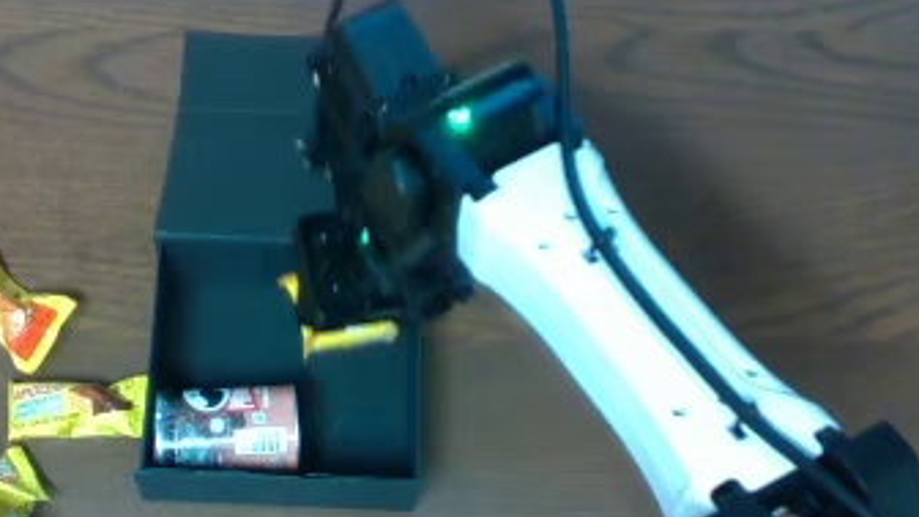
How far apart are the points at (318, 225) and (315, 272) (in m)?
0.029
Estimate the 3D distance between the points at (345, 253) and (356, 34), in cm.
13.6
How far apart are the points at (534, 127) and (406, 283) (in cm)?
16.0
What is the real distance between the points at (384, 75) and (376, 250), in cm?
10.0
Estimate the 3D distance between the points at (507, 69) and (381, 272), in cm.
15.2
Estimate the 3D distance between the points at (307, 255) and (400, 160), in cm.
16.1
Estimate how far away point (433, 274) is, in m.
0.688
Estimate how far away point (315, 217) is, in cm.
72.5
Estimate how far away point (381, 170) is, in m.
0.577
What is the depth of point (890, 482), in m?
0.460
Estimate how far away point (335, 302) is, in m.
0.715
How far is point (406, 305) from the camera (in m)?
0.727
